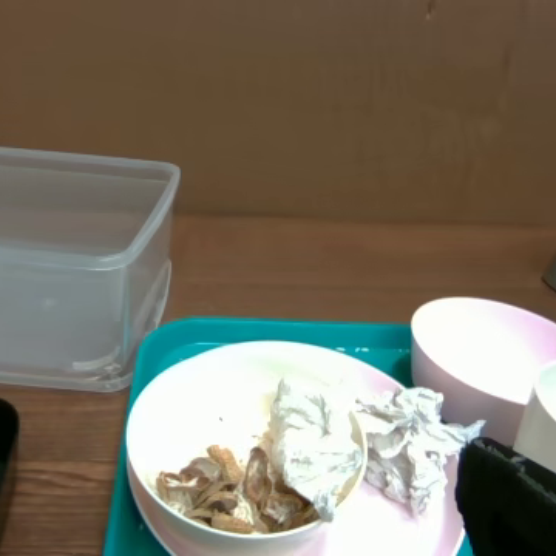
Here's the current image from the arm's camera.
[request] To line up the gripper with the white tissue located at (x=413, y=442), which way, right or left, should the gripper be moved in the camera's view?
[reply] right
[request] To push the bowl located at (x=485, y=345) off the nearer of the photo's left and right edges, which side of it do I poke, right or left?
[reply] left
